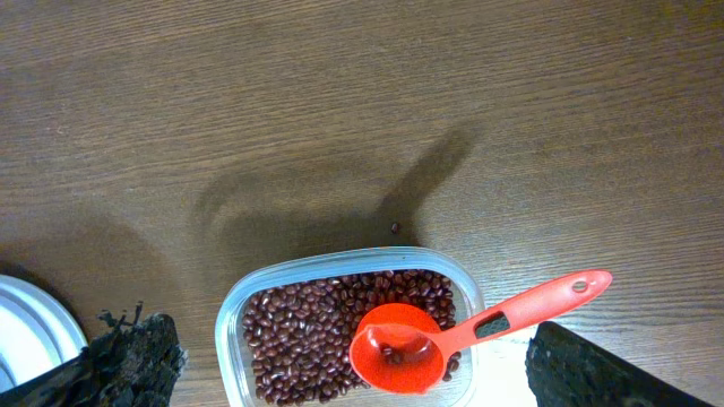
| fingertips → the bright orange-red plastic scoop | 15.3 centimetres |
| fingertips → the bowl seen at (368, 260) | 11.7 centimetres |
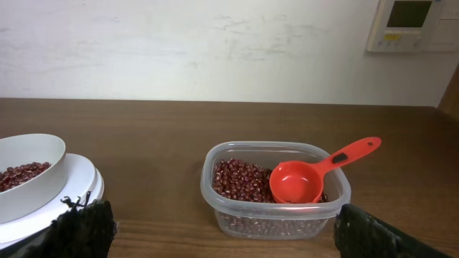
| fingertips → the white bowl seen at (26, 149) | 34.5 centimetres |
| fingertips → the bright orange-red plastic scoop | 21.2 centimetres |
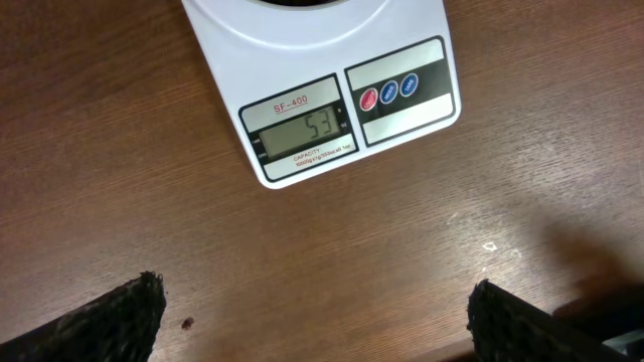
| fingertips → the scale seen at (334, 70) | 15.6 centimetres |
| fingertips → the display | 14.5 centimetres |
